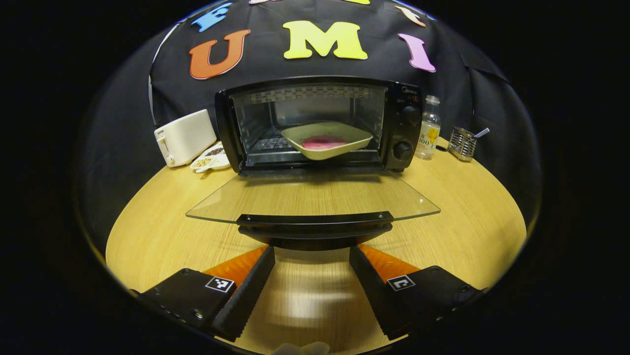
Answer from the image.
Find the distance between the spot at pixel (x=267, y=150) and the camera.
28.6 centimetres
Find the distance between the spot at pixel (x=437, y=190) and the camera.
22.9 centimetres
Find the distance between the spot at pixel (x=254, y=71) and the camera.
42.8 centimetres
